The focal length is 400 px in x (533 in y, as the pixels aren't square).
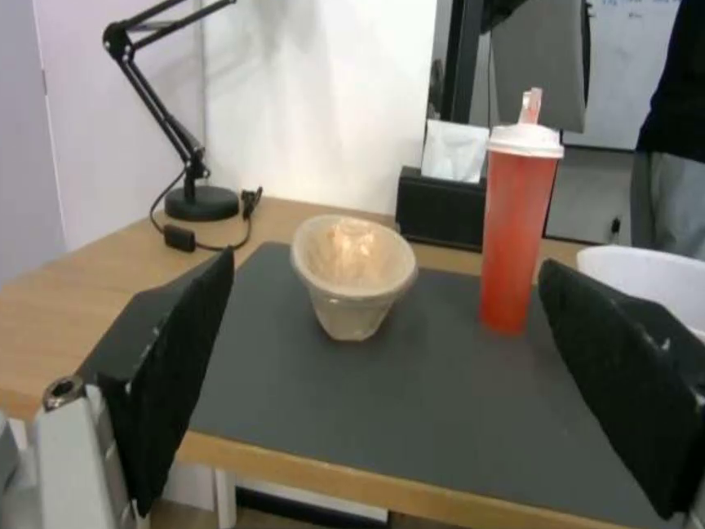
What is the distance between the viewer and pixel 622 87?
8.104 feet

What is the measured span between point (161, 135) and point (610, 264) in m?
0.940

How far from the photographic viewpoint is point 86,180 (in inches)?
39.75

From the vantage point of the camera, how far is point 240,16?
897mm

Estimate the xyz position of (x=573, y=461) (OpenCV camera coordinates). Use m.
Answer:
(0.185, 0.124, 0.325)

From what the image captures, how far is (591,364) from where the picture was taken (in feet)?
0.335

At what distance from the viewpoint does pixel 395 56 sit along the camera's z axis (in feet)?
2.826

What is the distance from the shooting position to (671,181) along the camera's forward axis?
1143 millimetres

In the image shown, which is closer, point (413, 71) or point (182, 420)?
point (182, 420)

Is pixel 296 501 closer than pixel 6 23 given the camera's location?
No

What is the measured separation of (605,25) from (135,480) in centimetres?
304.8

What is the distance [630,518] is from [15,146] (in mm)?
1213

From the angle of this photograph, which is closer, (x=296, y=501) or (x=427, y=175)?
(x=427, y=175)

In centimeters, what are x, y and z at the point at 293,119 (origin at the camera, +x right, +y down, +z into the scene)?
(-13.9, -25.4, 92.7)

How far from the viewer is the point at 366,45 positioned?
866mm

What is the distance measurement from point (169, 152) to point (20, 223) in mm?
370

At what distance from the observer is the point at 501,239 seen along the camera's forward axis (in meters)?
0.469

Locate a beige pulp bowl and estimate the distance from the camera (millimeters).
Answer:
[353, 273], 551 millimeters
